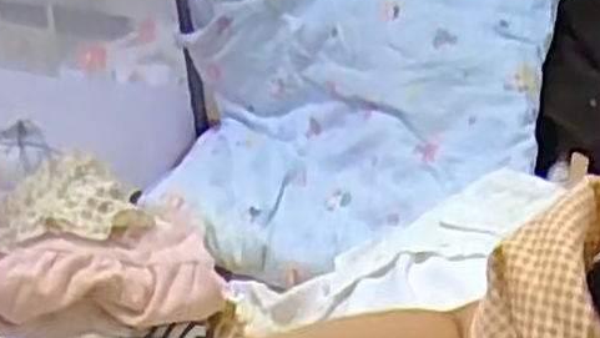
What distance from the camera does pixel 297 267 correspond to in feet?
3.697

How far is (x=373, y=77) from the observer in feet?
3.834

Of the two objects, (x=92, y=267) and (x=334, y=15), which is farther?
(x=334, y=15)

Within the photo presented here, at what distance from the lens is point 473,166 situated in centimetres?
107.7

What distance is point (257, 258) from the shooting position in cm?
119.0

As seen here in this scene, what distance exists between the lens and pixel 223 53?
1.385m

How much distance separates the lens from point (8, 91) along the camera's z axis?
1.506m

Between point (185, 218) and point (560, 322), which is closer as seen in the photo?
point (560, 322)

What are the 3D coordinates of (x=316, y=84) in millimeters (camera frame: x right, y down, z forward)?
(22, -110, 1291)

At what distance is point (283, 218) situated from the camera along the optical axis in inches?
47.57

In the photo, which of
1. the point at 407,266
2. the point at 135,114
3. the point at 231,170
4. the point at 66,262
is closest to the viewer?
the point at 407,266

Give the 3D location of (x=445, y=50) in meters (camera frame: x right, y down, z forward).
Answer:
(0.168, -0.137, 1.138)

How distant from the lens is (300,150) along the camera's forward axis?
1.299 metres

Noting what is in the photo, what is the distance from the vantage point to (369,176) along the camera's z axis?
1.136 m

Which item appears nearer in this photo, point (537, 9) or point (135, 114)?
point (537, 9)

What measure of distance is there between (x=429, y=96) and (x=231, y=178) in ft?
0.959

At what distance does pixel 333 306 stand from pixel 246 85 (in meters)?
0.551

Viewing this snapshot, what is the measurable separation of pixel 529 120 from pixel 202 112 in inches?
24.28

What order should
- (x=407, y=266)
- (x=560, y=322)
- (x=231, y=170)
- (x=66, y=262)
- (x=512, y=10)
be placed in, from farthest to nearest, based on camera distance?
(x=231, y=170) → (x=512, y=10) → (x=66, y=262) → (x=407, y=266) → (x=560, y=322)

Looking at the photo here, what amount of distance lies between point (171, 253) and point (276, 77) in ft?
1.177

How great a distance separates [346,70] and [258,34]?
20.1 cm

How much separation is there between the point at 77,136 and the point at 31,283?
551 mm

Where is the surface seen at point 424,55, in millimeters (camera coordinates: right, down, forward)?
(146, -133, 1156)
